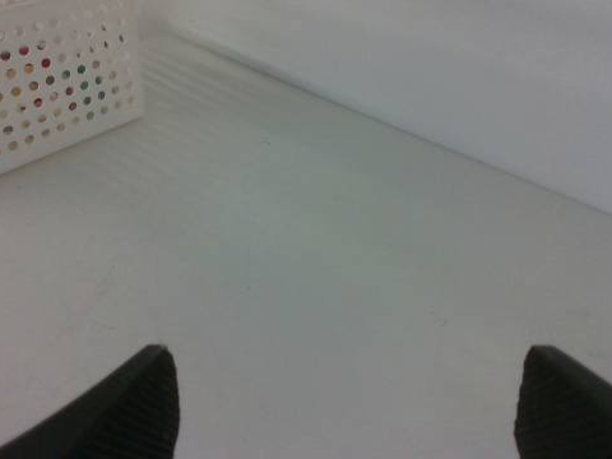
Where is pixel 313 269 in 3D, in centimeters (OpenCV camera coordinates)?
(0.6, 3.2, 45.7)

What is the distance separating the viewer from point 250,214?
51.0cm

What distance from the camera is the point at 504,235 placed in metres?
0.494

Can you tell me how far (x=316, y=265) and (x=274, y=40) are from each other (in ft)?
1.169

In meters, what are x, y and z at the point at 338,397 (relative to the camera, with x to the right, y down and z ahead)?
(0.021, 0.107, 0.368)

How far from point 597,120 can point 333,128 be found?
10.27 inches

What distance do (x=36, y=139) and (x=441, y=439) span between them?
0.448 meters

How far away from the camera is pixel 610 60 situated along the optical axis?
0.461 meters

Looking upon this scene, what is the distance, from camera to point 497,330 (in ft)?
1.351

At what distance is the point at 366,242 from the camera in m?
0.483

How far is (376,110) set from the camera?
0.644 metres

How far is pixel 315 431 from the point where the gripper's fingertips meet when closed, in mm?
248

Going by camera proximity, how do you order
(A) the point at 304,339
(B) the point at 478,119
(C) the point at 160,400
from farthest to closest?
1. (B) the point at 478,119
2. (A) the point at 304,339
3. (C) the point at 160,400

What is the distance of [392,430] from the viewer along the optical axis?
350mm

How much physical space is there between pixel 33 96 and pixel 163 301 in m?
0.241

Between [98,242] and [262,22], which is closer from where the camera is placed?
[98,242]

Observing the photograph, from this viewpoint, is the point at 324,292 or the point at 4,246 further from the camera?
the point at 4,246

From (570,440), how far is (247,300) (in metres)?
0.348

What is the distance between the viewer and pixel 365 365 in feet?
1.272

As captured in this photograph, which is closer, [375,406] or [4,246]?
[375,406]

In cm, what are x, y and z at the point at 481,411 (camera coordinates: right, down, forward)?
(11.0, 11.4, 36.1)

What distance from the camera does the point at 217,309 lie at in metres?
0.425

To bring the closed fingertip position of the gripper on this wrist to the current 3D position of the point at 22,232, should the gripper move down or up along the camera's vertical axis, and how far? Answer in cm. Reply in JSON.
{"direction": "up", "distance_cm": 2.9}

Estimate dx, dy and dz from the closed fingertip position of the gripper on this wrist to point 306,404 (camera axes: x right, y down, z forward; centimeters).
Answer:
(-0.9, 7.9, 24.6)

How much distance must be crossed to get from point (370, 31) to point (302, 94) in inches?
4.82

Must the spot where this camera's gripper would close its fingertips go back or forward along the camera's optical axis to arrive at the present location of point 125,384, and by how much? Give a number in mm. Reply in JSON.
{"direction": "back", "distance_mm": 22}

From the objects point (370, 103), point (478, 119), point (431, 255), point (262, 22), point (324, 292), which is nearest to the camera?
point (324, 292)
